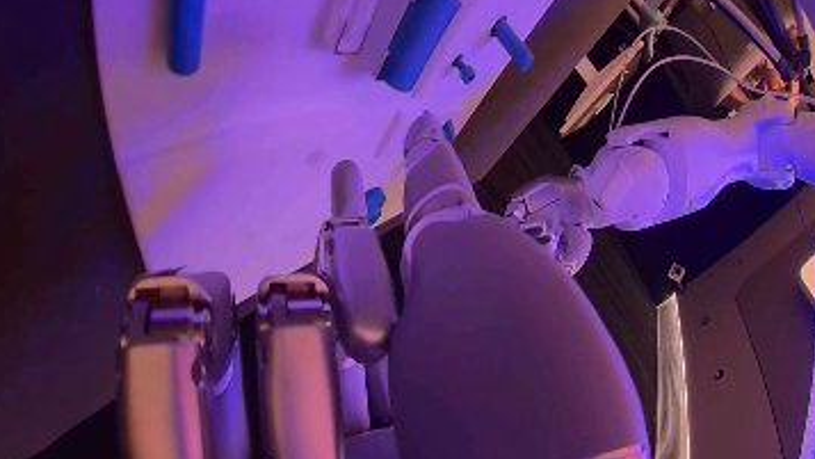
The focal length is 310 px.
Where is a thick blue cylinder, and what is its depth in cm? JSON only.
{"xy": [434, 7], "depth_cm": 14.7}
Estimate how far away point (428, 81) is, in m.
0.256
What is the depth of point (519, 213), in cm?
36.2
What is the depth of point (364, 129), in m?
0.252
